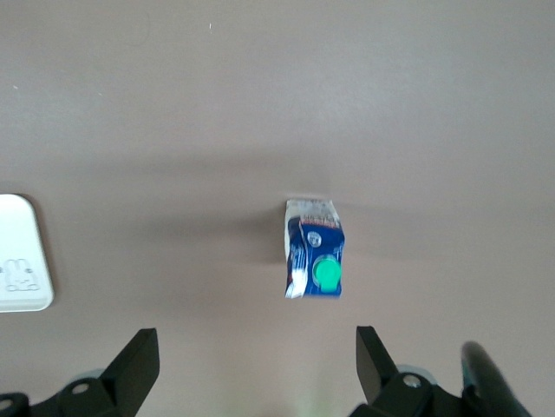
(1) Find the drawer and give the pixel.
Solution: The camera can't see the drawer from here.
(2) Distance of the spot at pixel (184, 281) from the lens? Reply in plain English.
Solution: 24 inches, roughly.
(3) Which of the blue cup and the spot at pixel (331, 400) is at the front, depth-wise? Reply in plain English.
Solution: I don't see the blue cup anywhere in the frame.
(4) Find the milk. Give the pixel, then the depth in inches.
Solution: (315, 259), 15 inches
